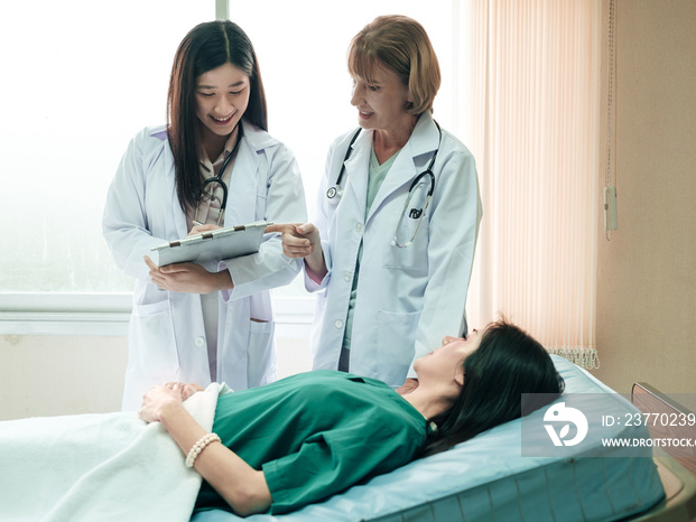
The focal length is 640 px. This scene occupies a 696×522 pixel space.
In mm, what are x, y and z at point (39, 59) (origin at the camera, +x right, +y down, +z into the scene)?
(-1441, -940, 2991)

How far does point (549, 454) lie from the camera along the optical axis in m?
1.23

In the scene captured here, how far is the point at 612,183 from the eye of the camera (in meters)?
2.75

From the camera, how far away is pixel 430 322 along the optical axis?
1.69 meters

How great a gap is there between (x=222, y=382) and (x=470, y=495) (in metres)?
0.81

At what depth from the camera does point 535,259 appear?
272 centimetres

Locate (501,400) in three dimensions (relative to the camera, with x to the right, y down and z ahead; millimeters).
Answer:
(342, 311, 1432)

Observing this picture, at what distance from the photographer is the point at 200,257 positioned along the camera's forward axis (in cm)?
169

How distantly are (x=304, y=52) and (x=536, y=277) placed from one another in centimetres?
143

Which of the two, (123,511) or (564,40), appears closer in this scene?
(123,511)

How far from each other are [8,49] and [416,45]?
2241 mm

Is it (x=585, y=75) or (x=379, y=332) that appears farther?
(x=585, y=75)

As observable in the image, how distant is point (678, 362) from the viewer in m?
2.78

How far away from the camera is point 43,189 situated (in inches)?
121

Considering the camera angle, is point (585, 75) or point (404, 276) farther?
point (585, 75)

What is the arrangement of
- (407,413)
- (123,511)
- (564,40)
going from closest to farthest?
1. (123,511)
2. (407,413)
3. (564,40)

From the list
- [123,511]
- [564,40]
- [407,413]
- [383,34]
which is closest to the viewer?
[123,511]

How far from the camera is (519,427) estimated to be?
1.35 metres

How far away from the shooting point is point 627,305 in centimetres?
279

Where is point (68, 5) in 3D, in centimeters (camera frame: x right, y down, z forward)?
(-129, -118, 295)

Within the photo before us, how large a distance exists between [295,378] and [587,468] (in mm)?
692

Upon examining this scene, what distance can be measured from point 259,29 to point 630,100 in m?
1.64

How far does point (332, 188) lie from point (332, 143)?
0.55ft
